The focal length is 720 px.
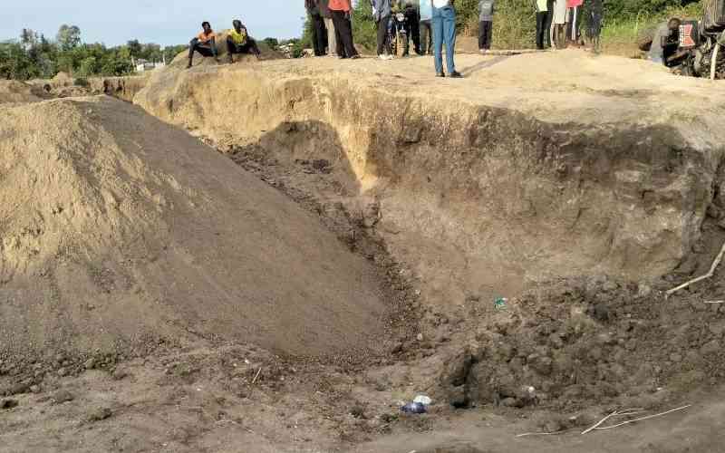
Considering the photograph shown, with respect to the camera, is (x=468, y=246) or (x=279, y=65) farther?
(x=279, y=65)

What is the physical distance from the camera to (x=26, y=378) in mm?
3955

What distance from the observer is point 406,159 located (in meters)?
6.47

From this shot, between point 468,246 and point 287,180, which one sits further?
point 287,180

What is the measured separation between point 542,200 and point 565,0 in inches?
176

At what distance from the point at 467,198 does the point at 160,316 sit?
2.77 m

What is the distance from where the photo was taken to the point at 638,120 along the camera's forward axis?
519 cm

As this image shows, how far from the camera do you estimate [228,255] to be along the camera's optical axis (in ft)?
16.6

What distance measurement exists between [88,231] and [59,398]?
1.35 m

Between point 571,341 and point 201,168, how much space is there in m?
3.09

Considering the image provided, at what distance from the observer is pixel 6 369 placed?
13.2ft

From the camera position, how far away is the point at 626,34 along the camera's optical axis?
48.9 ft

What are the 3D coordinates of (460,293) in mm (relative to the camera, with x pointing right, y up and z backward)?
(765, -518, -5637)

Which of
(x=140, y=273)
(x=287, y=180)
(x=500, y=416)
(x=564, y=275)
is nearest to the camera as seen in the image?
(x=500, y=416)

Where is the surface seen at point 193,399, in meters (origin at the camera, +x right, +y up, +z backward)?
(-0.85, -0.87, -3.65)

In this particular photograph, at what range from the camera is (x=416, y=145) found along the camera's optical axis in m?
6.35

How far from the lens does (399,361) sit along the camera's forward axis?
16.1 feet

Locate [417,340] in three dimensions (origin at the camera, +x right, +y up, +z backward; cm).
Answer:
(40, -82, -525)

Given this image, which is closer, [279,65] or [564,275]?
[564,275]

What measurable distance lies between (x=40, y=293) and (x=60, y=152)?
3.50ft

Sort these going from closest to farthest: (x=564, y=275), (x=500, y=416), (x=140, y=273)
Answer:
1. (x=500, y=416)
2. (x=140, y=273)
3. (x=564, y=275)

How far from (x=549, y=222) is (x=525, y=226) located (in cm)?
20

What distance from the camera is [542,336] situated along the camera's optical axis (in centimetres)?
473
